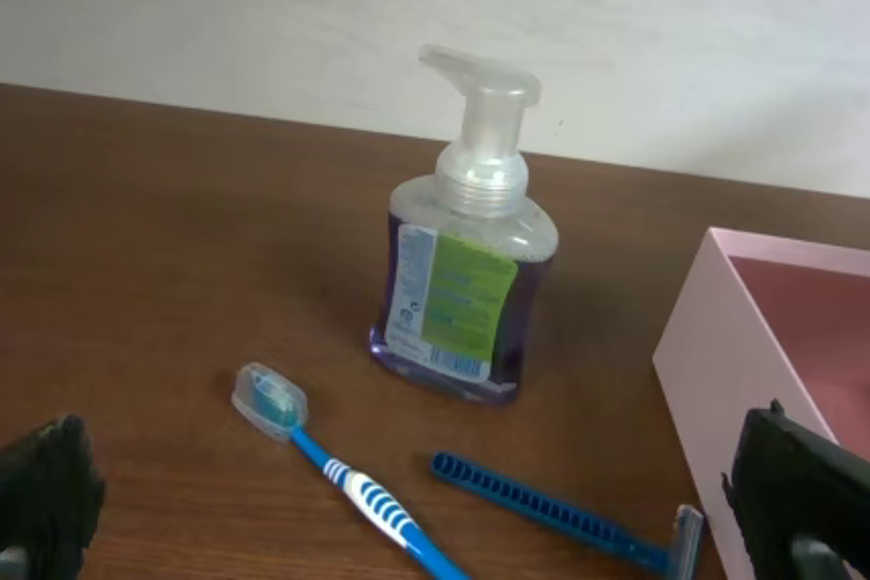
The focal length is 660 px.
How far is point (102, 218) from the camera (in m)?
0.441
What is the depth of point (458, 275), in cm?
30.1
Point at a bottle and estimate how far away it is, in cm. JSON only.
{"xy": [474, 237], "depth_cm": 29.1}
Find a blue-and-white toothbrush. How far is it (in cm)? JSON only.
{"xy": [267, 395], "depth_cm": 30.1}
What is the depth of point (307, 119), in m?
0.627
